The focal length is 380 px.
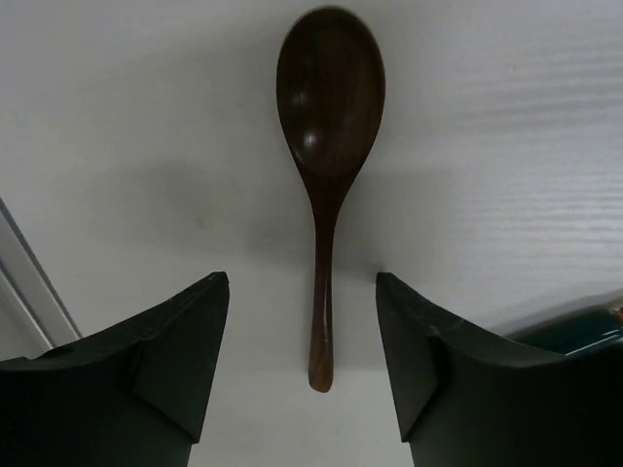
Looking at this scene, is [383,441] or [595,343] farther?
[383,441]

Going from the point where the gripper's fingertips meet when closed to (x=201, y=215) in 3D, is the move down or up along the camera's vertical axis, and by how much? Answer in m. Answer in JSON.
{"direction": "up", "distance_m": 0.026}

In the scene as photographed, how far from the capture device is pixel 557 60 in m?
0.106

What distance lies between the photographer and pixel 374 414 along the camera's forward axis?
197 millimetres

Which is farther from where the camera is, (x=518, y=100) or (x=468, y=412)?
(x=518, y=100)

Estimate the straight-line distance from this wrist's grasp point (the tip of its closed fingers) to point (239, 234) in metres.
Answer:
0.033

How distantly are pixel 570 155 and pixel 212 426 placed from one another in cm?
23.8

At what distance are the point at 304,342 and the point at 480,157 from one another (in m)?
0.113

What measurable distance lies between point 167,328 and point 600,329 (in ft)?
0.484

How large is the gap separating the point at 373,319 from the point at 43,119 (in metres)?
0.161

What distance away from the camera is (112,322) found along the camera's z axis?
21.0cm

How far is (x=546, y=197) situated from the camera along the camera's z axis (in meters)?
0.124

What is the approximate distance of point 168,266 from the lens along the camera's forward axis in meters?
0.179

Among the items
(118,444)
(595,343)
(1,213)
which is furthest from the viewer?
(1,213)

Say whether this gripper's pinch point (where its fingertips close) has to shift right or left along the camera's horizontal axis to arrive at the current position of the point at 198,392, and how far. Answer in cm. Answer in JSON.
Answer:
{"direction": "left", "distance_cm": 2.9}

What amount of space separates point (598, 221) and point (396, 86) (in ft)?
0.263

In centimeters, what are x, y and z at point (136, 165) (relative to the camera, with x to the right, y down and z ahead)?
(-7.3, -3.0, 15.5)

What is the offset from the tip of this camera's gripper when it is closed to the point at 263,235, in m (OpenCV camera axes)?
(-0.015, -0.017, 0.008)

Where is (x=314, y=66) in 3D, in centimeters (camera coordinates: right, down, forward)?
(0.0, -4.8, 10.5)

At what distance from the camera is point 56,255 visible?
193 mm

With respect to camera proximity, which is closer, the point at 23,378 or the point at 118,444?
the point at 23,378

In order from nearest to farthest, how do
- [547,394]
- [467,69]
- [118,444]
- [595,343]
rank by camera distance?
1. [547,394]
2. [118,444]
3. [467,69]
4. [595,343]

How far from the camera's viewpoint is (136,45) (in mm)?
131

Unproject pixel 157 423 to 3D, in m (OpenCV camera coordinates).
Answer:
(-0.036, 0.043, 0.087)

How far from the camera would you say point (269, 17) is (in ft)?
0.385

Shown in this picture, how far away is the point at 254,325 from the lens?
0.185m

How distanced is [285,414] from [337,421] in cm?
3.0
